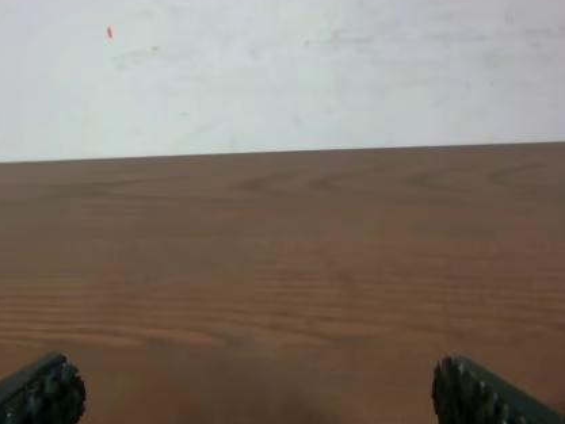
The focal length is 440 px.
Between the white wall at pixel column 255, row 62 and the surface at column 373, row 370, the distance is 40.5 cm.
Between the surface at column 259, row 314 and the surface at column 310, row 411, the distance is 9.2 cm.
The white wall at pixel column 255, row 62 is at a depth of 55.7 cm.
